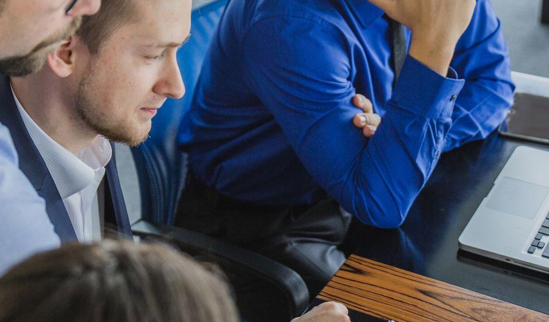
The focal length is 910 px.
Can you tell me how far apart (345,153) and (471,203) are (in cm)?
25

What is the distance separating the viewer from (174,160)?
1.88 metres

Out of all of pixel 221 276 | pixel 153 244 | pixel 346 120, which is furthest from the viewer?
pixel 346 120

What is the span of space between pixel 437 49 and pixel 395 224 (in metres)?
0.34

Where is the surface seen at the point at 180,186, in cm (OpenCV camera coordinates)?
(-20, 5, 192)

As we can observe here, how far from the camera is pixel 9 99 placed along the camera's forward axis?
139 cm

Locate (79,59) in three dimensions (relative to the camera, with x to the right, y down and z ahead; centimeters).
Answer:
(-31, -16, 143)

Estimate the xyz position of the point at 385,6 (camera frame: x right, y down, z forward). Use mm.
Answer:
(220, -305, 1804)

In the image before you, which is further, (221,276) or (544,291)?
(544,291)

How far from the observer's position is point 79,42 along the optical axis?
1420mm

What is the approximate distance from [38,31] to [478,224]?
33.6 inches

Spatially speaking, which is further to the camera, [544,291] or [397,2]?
[397,2]

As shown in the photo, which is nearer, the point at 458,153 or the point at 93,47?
the point at 93,47

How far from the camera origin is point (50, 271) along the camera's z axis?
0.68 m

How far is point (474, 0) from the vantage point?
176 cm

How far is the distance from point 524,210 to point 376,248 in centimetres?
28

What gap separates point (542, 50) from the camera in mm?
3903

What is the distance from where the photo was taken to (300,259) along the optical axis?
5.67 feet

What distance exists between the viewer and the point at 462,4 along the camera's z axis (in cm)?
175

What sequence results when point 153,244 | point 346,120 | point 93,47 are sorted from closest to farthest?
1. point 153,244
2. point 93,47
3. point 346,120

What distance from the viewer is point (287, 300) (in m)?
1.63

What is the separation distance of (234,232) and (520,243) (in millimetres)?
584

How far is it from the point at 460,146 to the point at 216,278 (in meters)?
1.18
